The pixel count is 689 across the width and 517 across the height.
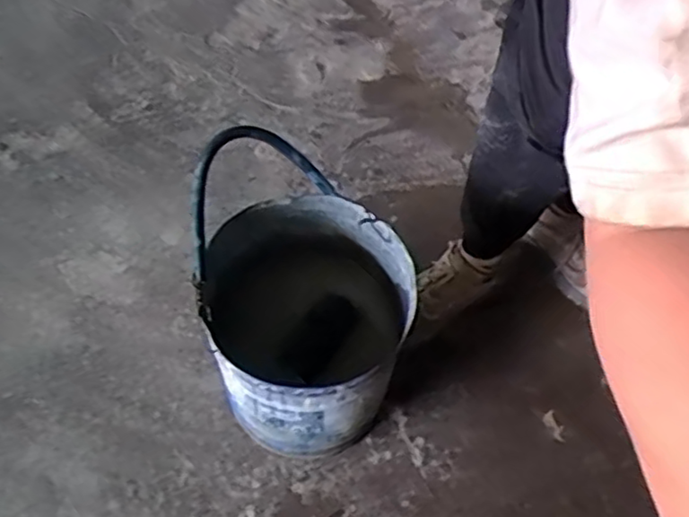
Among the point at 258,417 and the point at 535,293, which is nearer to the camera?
the point at 258,417

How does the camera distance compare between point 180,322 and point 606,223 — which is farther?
point 180,322

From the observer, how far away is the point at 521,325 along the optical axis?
119.8 centimetres

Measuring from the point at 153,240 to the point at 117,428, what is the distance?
1.143 ft

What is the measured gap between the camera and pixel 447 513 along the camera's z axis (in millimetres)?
1034

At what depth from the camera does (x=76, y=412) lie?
1.067 meters

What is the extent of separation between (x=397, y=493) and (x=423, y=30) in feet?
3.504

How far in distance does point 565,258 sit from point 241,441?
64.0cm

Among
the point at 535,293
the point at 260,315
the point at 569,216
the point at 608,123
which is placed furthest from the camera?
the point at 535,293

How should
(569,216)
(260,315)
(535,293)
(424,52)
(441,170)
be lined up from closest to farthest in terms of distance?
(260,315), (569,216), (535,293), (441,170), (424,52)

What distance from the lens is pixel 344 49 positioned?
5.107ft

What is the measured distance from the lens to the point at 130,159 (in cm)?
129.4

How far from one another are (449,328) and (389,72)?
0.659 metres

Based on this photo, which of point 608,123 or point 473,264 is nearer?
point 608,123

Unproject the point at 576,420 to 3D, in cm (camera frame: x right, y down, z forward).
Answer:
(39.0, 27.2, 111.7)

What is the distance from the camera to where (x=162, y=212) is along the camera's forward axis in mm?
1256

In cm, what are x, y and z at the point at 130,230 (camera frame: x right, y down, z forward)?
(-39.7, -5.2, 123.4)

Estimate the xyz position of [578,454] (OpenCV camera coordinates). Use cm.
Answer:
(38.4, 32.2, 109.1)

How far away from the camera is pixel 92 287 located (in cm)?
117.8

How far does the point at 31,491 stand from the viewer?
3.317 feet

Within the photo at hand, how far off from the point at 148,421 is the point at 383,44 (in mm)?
1002

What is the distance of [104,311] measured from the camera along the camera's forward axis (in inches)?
45.92

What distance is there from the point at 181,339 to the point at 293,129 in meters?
0.511
